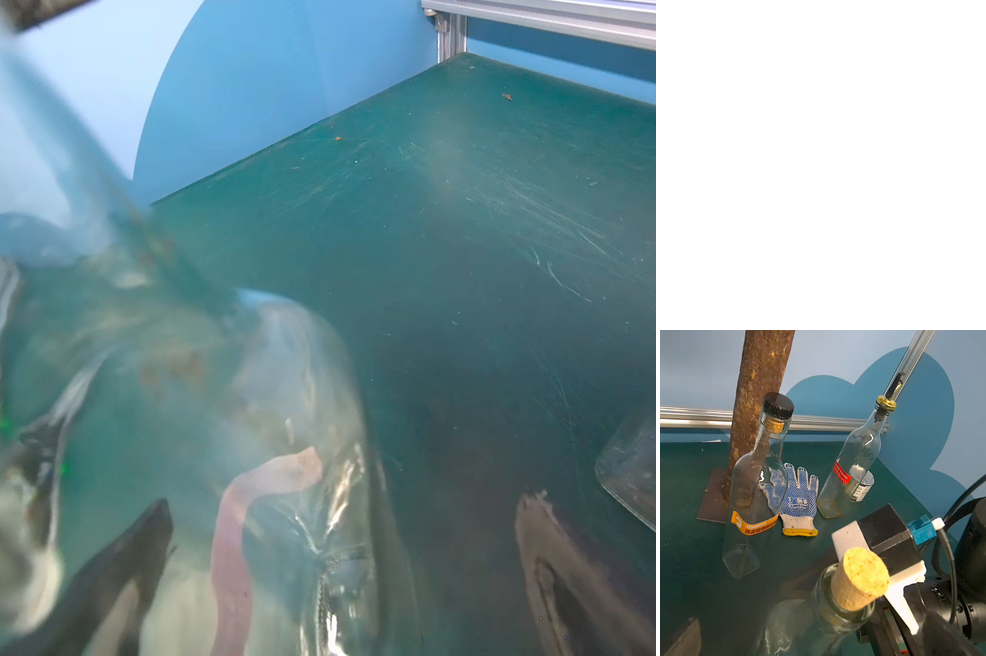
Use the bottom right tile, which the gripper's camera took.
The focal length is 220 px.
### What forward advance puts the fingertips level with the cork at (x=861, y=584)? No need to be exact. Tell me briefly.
The cork at (x=861, y=584) is 0.02 m ahead.

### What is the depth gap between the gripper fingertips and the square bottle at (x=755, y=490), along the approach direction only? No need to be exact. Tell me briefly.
About 0.15 m.

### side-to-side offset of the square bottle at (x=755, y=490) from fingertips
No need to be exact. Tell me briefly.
My estimate is 0.06 m to the left.

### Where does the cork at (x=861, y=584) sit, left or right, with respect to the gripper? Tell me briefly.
I'd say right.

